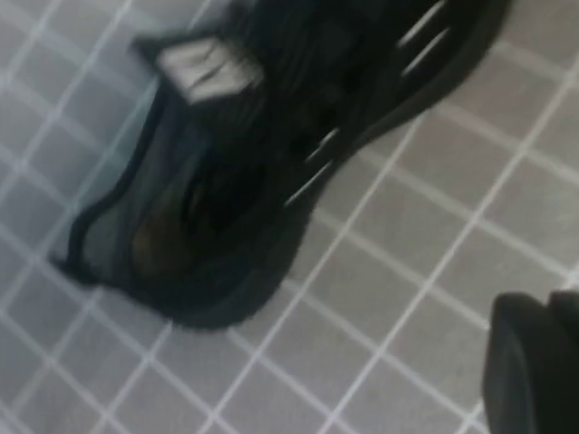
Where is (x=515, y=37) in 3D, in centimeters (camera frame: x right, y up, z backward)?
(10.8, 8.6, -35.1)

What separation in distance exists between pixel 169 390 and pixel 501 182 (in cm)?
19.5

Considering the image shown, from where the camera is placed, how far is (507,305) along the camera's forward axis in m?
0.113

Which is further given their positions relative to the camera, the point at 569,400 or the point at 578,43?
the point at 578,43

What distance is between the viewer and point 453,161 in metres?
0.349

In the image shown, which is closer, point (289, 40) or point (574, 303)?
point (574, 303)

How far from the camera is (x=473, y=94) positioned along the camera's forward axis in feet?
1.156

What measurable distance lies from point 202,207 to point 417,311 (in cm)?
11.1

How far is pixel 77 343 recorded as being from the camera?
0.398 meters

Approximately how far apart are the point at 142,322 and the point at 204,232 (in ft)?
0.257

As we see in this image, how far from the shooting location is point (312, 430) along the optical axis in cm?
34.6

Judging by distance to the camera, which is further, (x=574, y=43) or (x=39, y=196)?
(x=39, y=196)

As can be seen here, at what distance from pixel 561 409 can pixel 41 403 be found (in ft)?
1.215

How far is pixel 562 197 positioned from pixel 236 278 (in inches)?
6.03

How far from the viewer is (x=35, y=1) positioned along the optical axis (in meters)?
0.460

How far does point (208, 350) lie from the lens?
371 mm

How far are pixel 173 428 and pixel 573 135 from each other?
239 millimetres

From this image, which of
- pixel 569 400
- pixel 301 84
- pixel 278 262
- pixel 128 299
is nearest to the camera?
pixel 569 400

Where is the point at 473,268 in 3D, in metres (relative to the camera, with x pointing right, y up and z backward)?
(0.084, -0.024, -0.336)

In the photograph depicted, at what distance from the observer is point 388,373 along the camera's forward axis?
34.0 centimetres

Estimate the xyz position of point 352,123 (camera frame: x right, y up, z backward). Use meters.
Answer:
(0.028, 0.043, -0.330)

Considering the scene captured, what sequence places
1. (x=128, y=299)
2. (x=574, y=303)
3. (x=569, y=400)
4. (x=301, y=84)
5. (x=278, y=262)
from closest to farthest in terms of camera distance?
1. (x=569, y=400)
2. (x=574, y=303)
3. (x=301, y=84)
4. (x=278, y=262)
5. (x=128, y=299)

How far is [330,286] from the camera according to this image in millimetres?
357
